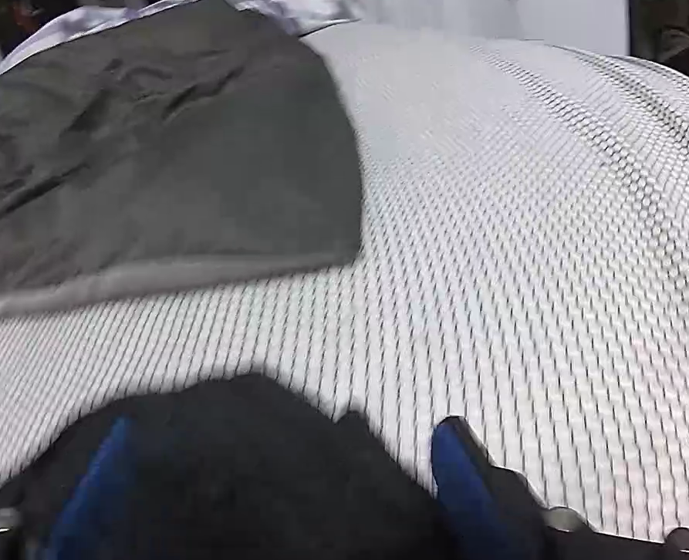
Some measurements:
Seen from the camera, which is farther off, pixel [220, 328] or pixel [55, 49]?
pixel [55, 49]
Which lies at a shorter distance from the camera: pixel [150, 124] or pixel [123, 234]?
pixel [123, 234]
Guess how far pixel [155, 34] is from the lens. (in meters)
roughly 0.642 m
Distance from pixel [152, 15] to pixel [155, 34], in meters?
roughly 0.069 m
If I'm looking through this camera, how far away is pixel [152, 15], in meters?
roughly 0.670 m
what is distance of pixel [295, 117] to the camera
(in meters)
roughly 0.461 m
